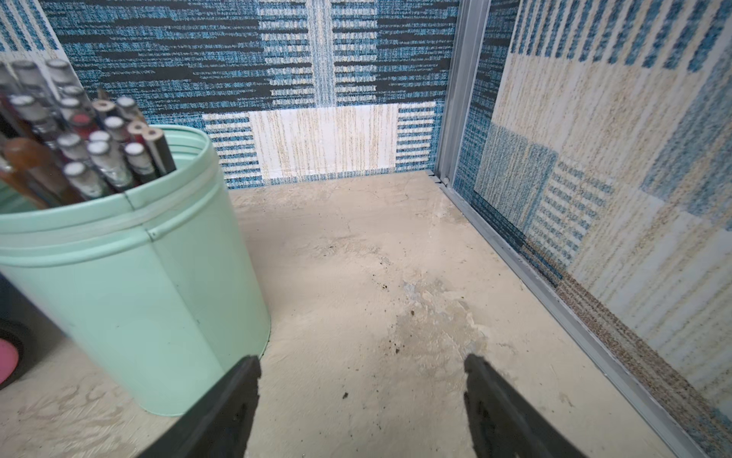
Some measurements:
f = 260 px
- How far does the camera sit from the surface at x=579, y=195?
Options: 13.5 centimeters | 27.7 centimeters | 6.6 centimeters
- 27.7 centimeters
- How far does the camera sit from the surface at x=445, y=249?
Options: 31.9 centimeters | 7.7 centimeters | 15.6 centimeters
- 31.9 centimeters
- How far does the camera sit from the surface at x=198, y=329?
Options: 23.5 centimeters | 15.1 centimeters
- 15.1 centimeters
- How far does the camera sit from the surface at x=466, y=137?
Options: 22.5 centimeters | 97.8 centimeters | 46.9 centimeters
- 46.9 centimeters
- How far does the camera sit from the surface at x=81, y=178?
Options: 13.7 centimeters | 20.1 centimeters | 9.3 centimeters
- 9.3 centimeters
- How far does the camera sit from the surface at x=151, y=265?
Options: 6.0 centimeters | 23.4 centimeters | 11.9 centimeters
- 11.9 centimeters
